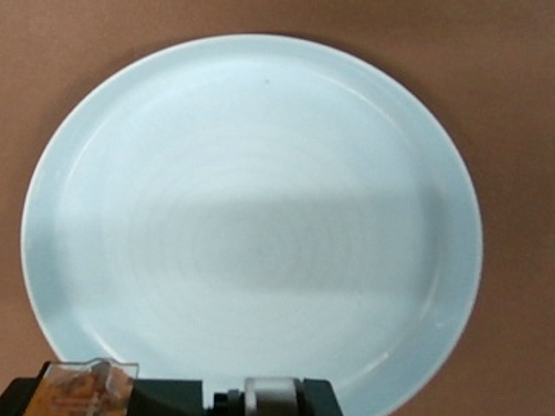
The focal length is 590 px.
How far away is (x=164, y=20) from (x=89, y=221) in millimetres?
87

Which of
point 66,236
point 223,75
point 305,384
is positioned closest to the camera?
point 305,384

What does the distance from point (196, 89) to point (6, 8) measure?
0.080 metres

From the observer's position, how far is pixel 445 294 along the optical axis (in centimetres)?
25.3

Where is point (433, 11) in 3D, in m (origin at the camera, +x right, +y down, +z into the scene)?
(0.057, -0.073, 0.226)

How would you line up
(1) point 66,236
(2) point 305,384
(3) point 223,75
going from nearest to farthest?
(2) point 305,384, (3) point 223,75, (1) point 66,236

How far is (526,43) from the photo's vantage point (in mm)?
233

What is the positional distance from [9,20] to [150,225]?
0.323 feet

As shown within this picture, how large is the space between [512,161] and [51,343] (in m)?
0.206

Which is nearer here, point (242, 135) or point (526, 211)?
point (242, 135)

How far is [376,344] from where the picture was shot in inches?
10.55

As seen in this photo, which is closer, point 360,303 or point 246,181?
point 246,181

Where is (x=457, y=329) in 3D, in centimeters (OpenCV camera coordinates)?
(7.3, 5.0, 25.3)

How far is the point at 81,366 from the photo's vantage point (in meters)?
0.142

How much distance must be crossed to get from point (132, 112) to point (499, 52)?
14.1 cm

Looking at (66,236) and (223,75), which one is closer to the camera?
(223,75)

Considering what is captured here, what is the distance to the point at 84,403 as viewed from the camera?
0.129 m

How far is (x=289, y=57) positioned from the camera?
217 millimetres

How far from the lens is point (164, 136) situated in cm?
23.1

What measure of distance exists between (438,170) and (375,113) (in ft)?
0.108

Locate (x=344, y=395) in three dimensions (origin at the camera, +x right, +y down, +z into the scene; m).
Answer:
(0.030, 0.085, 0.274)

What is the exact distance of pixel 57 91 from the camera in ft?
0.748

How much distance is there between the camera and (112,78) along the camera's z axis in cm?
21.2
